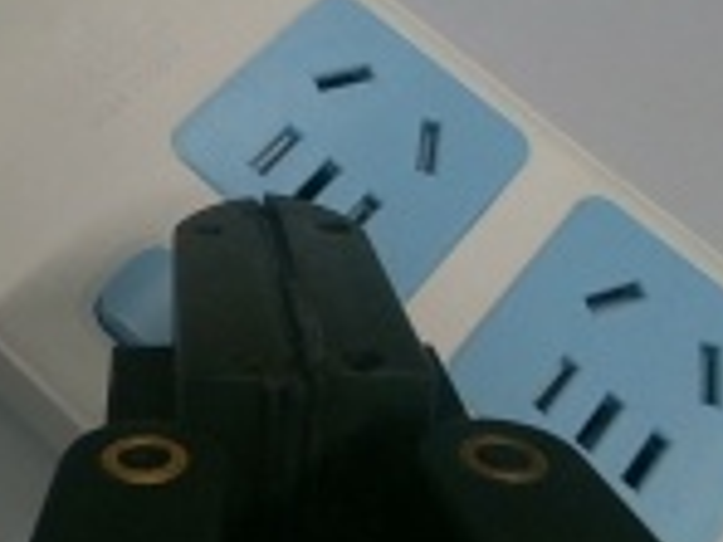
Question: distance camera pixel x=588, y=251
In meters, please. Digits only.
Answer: 0.135

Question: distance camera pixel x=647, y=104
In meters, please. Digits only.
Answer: 0.184

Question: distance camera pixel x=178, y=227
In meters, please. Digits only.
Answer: 0.118

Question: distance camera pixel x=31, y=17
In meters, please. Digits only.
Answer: 0.126

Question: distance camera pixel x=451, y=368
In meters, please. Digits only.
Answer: 0.125

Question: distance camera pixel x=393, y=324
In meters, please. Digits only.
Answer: 0.085

